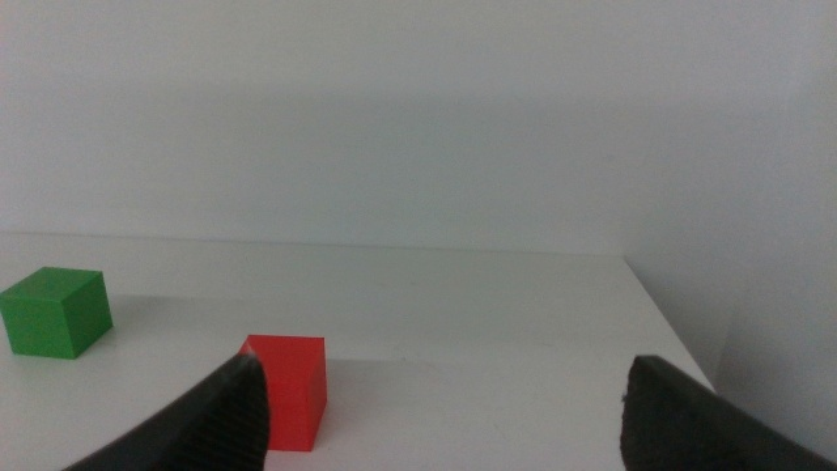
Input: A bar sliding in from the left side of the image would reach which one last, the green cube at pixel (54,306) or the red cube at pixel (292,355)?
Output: The red cube.
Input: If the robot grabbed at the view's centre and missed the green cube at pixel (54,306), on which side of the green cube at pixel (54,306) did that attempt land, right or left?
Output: Right.
